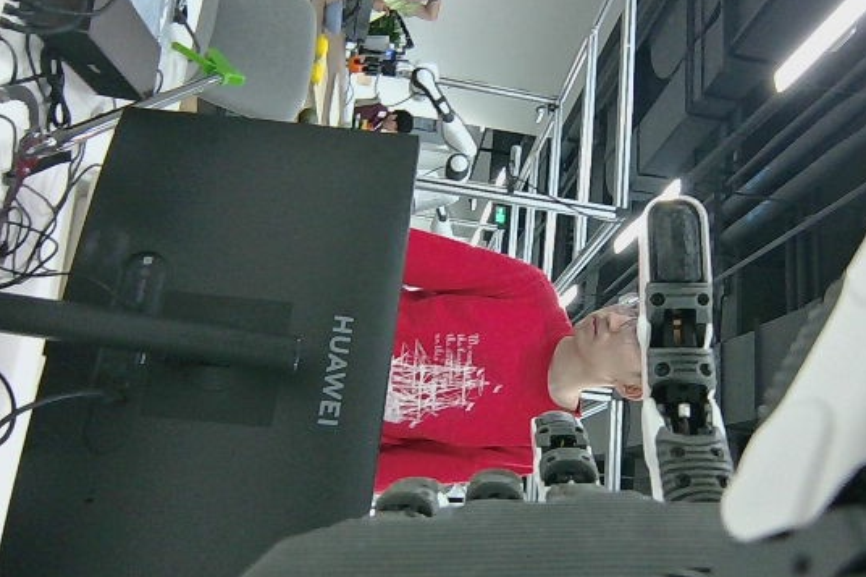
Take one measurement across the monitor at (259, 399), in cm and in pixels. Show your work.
Actual span ≈ 32.0 cm
Opposite edges: (45, 370), (380, 416)
Span in pixels = sqrt((380 - 45)^2 + (416 - 370)^2) = 338 px
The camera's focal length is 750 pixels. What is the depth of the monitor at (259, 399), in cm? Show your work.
Depth = focal length * actual span / span in pixels = 750 * 32.0 / 338 = 71.0 cm
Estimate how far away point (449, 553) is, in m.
0.164
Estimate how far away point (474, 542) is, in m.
0.169
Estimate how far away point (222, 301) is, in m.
0.730
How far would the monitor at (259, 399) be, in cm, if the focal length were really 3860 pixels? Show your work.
Depth = focal length * actual span / span in pixels = 3860 * 32.0 / 338 = 365.4 cm
